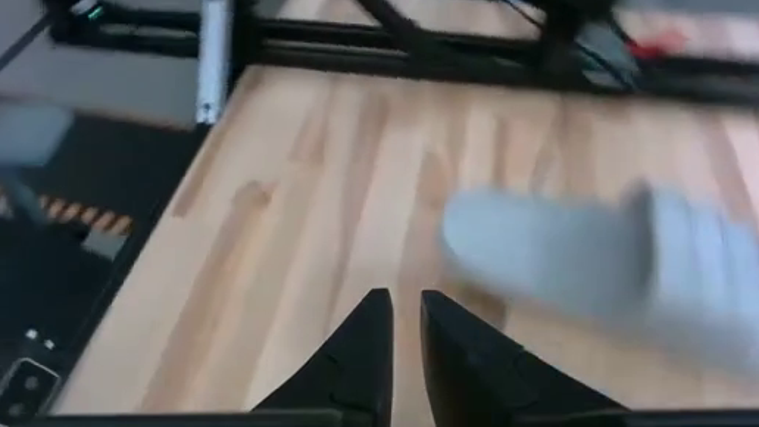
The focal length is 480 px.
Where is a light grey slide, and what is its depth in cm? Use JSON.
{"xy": [646, 267], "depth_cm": 29.8}
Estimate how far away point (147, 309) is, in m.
0.398
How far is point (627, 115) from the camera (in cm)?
52.1
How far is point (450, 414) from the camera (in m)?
0.086
